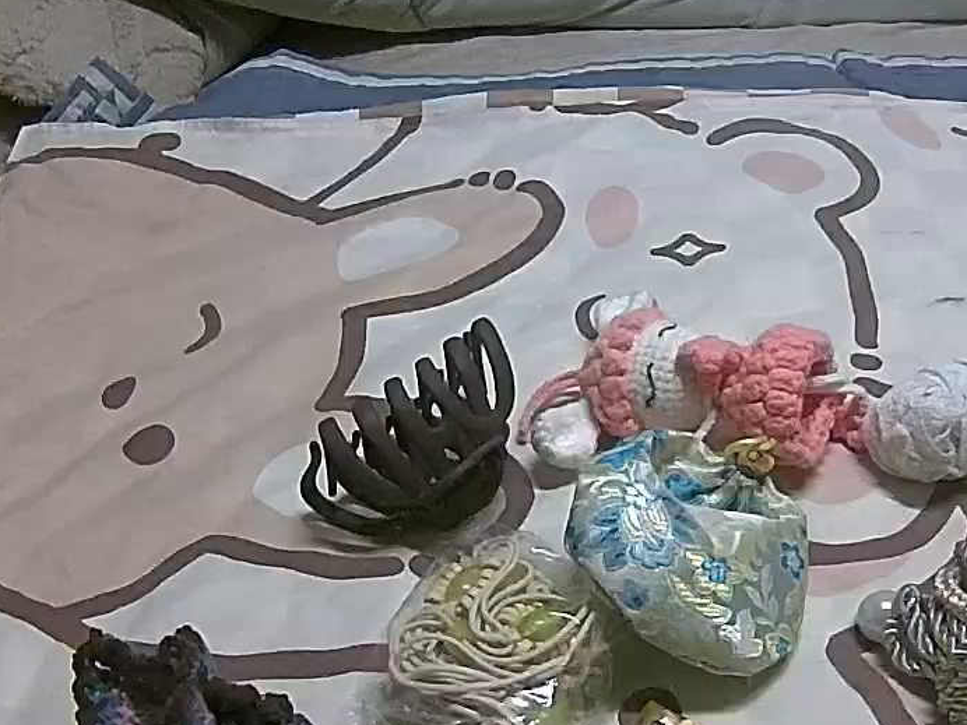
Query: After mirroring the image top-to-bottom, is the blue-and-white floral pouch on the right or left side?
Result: right
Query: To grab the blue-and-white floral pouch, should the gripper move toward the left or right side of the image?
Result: right
